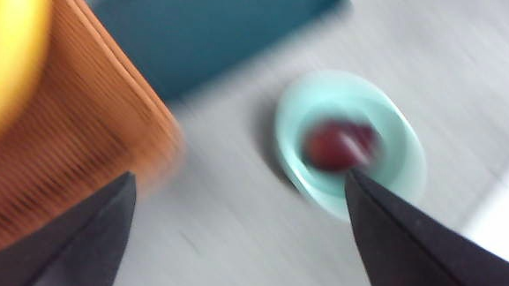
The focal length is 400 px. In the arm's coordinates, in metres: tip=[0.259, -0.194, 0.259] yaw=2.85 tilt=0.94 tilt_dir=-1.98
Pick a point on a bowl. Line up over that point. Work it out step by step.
Bowl: at (322, 95)
Going straight down, the gripper lands at: (199, 281)
Gap right in the picture ≈ 0.120 m
Gap up in the picture ≈ 0.177 m
Picture right, in the arm's axes = (cos(yaw), sin(yaw)) = (cos(2.85), sin(2.85)) = (-0.958, 0.287)
Picture up, in the arm's axes = (-sin(yaw), cos(yaw)) = (-0.287, -0.958)
Move = gap right · picture right + gap up · picture up = 0.120 · (-0.958, 0.287) + 0.177 · (-0.287, -0.958) = (-0.166, -0.135) m
Goal = tip + move = (0.259, -0.194) + (-0.166, -0.135) = (0.093, -0.329) m
Distance to move = √((-0.166)² + (-0.135)²) = 0.214 m
Lined up before the move (within 0.02 m)? 0.214 ≥ 0.02, so no
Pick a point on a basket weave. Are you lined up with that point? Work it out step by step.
Basket weave: at (93, 124)
Going straight down, the gripper lands at: (199, 281)
Gap right in the picture ≈ -0.101 m
Gap up in the picture ≈ 0.120 m
Picture right, in the arm's axes = (cos(yaw), sin(yaw)) = (cos(2.85), sin(2.85)) = (-0.958, 0.287)
Picture up, in the arm's axes = (-sin(yaw), cos(yaw)) = (-0.287, -0.958)
Move = gap right · picture right + gap up · picture up = -0.101 · (-0.958, 0.287) + 0.120 · (-0.287, -0.958) = (0.062, -0.144) m
Goal = tip + move = (0.259, -0.194) + (0.062, -0.144) = (0.321, -0.338) m
Distance to move = √(0.062² + (-0.144)²) = 0.157 m
Lined up (within 0.02 m)? 0.157 ≥ 0.02, so no
